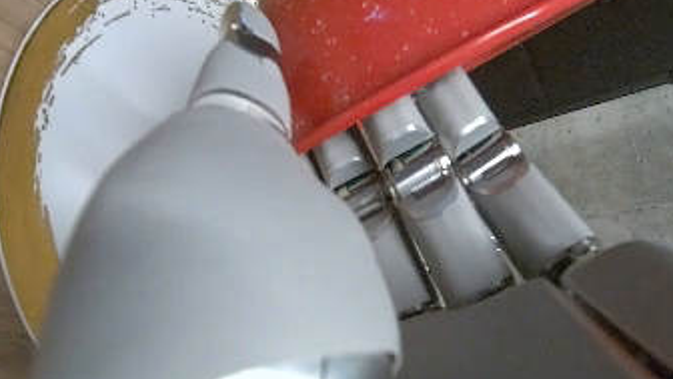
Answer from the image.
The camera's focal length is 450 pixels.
As for the point at 83,163 and the point at 3,219, the farther away is the point at 83,163.
Seen from the camera, of the point at 645,163 and the point at 9,205 the further one is the point at 645,163.
The nearer to the camera, of the point at 53,59 and the point at 569,99, is the point at 53,59.
The depth of the point at 109,51 is 22.5cm.
Taking depth into account, the point at 645,163 and the point at 569,99 are 18.7cm apart.
A string stretched from the point at 9,205 to the point at 53,59 would measure 6.1cm.
